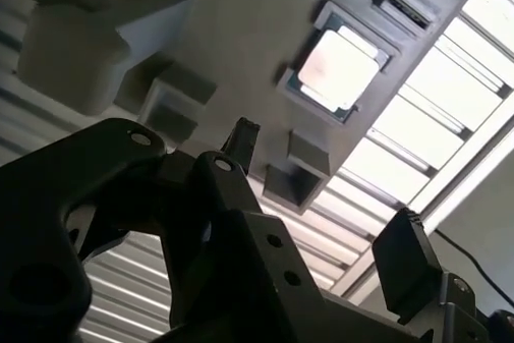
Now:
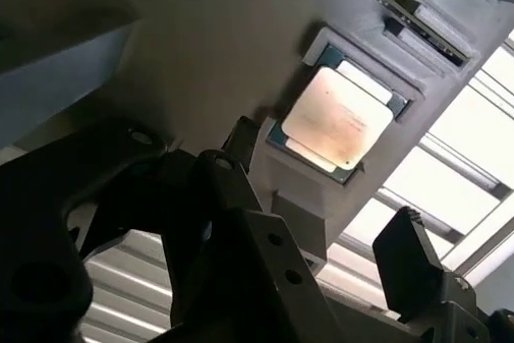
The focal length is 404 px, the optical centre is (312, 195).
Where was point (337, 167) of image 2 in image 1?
[338, 108]
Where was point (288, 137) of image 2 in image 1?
[302, 84]
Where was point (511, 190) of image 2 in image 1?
[472, 132]
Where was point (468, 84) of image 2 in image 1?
[434, 46]
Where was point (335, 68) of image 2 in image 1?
[337, 31]
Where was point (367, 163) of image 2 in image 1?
[361, 105]
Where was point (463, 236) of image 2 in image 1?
[437, 171]
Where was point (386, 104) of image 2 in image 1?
[373, 58]
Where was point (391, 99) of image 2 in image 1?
[377, 54]
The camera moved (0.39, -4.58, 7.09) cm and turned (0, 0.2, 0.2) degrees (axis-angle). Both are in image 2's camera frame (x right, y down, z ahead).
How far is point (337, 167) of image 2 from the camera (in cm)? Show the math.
In image 1: (338, 108)
Lens distortion: small
Corrected for the turn = (338, 108) rotated by (0, -0.2, -0.2) degrees = (336, 108)
Shift in y = 108 − 167 = -59 px
Pixels from centre = 108 − 195 = -87 px
Depth = (focal length × move down − pixels from centre × move ahead) ÷ shift = (404 × (-4.58) − (-87) × 7.09) ÷ (-59) = (-1850.32 − (-616.83)) ÷ (-59) = -1233.49 ÷ (-59) = 20.9 cm
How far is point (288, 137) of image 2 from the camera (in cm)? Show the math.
In image 1: (302, 84)
Lens distortion: small
Corrected for the turn = (302, 84) rotated by (0, -0.2, -0.2) degrees = (300, 84)
Shift in y = 84 − 137 = -53 px
Pixels from centre = 84 − 195 = -111 px
Depth = (focal length × move down − pixels from centre × move ahead) ÷ shift = (404 × (-4.58) − (-111) × 7.09) ÷ (-53) = (-1850.32 − (-786.99)) ÷ (-53) = -1063.33 ÷ (-53) = 20.1 cm
